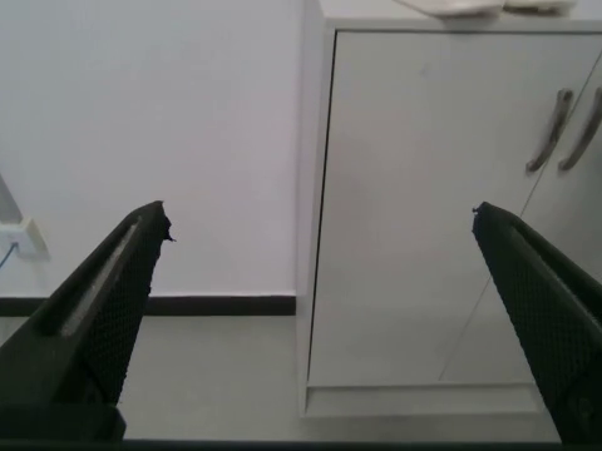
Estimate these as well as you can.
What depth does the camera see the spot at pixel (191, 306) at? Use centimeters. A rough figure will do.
93 cm.
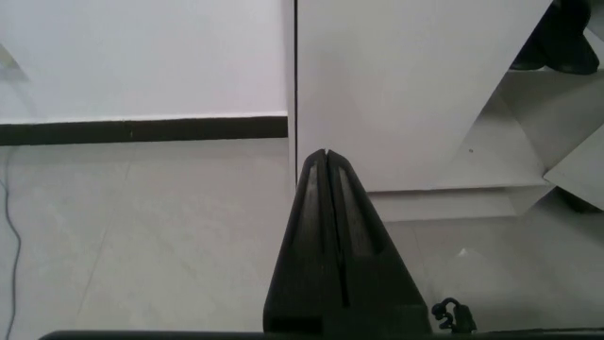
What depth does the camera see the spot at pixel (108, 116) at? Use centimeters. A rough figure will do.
68 cm.
